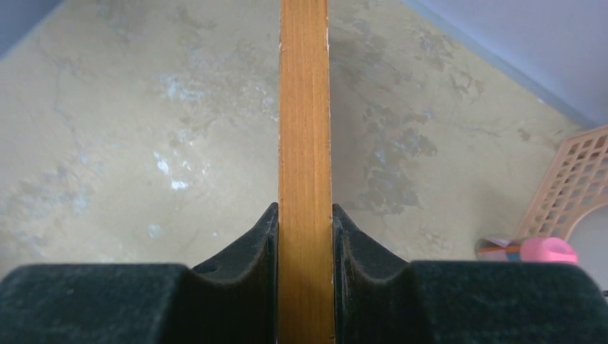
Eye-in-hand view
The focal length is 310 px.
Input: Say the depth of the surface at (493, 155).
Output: 18.9 in
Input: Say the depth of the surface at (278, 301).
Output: 4.4 in
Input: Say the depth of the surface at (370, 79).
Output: 19.2 in
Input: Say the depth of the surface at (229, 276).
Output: 2.6 in
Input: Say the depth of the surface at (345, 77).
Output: 19.1 in
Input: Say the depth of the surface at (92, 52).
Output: 18.4 in
